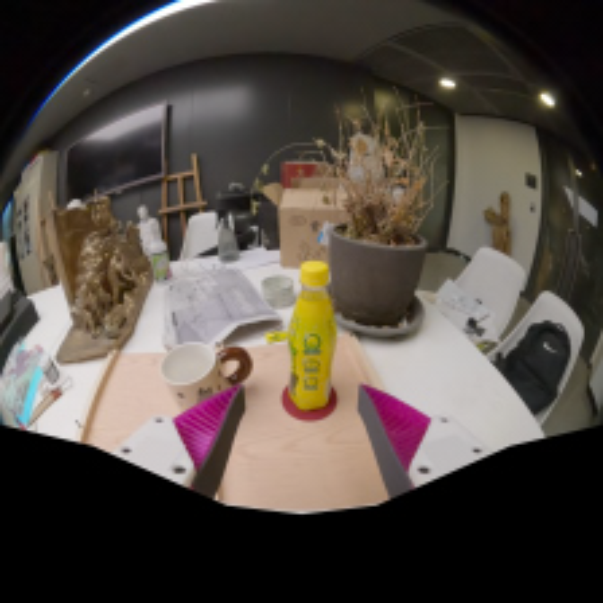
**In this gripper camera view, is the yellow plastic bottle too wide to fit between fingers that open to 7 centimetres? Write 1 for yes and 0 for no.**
0

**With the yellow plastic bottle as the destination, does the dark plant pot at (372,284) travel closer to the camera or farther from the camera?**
closer

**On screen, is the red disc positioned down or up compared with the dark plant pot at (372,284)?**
down

